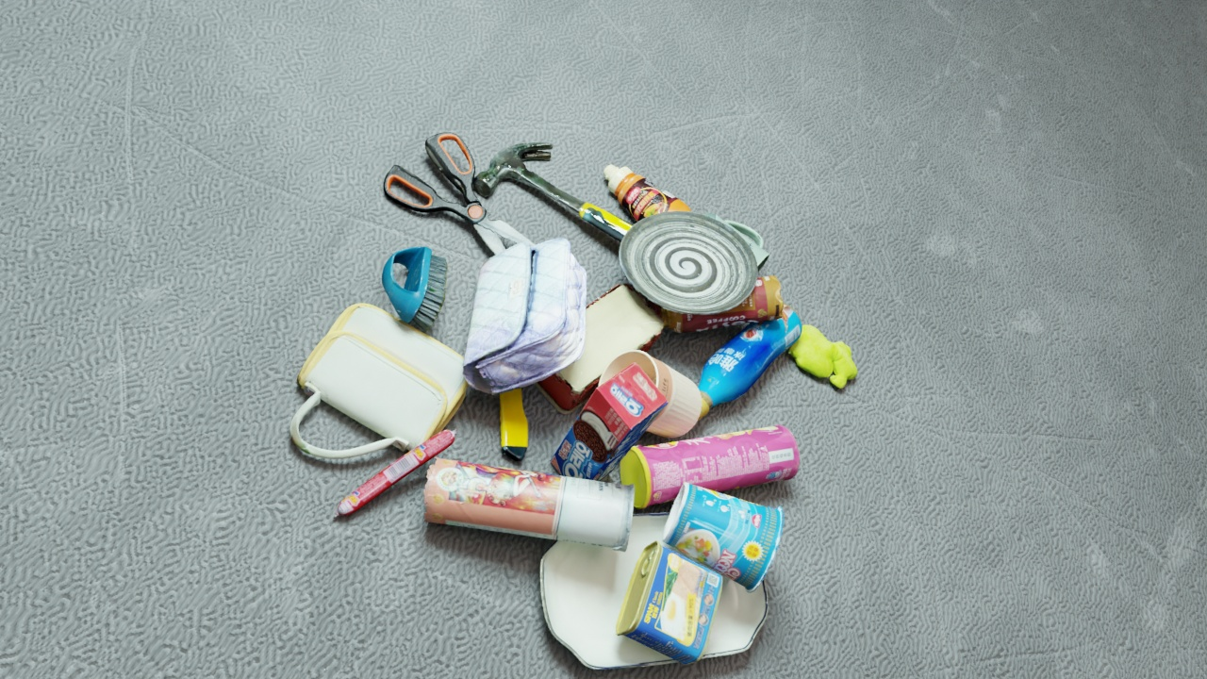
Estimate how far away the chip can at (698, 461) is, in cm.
103.2
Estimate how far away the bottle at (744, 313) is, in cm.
112.2
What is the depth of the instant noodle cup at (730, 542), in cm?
94.5
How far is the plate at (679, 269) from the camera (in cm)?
110.2
